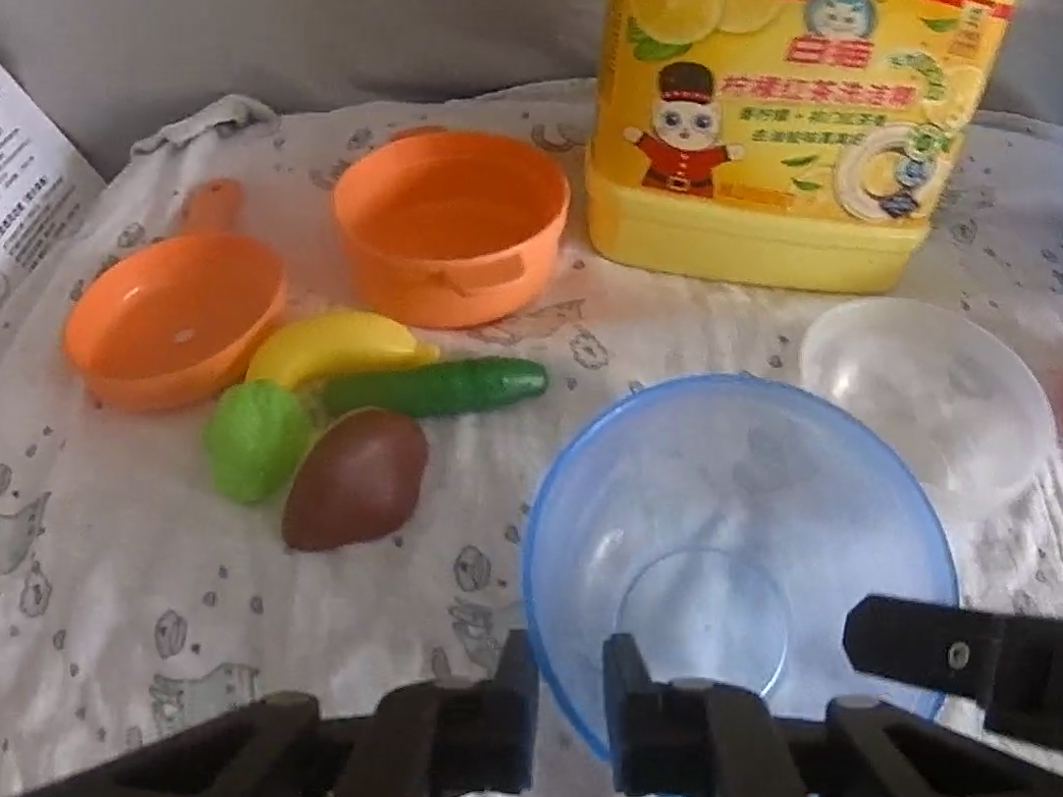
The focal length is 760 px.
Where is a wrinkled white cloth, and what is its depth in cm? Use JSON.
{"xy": [74, 602], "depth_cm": 20.9}
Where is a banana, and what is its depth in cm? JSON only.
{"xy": [323, 344], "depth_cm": 24.6}
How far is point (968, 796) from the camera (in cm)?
7.3
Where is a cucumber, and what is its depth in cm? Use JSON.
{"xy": [493, 381], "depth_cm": 25.5}
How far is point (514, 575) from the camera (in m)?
0.225
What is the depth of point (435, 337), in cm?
27.1
